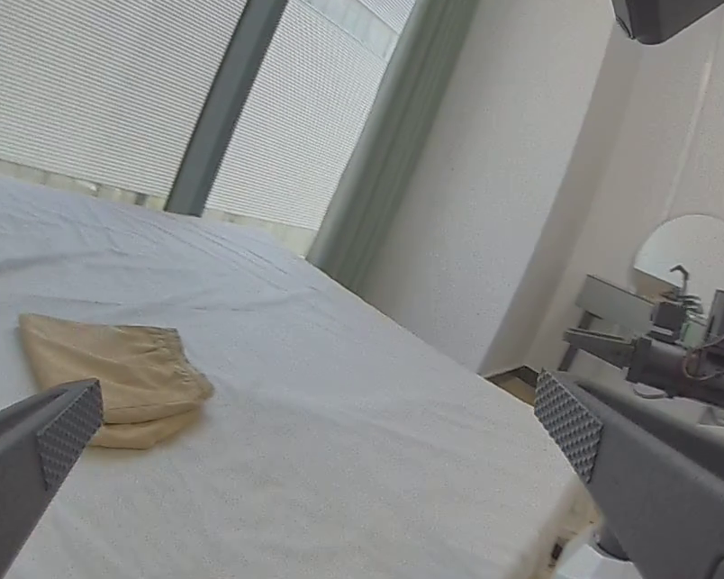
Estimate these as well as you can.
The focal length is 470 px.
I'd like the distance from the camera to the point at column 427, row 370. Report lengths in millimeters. 1290 mm
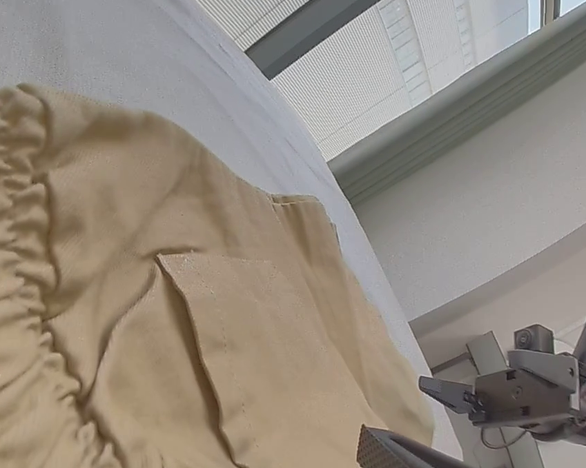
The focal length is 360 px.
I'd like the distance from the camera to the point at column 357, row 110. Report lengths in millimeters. 1827 mm
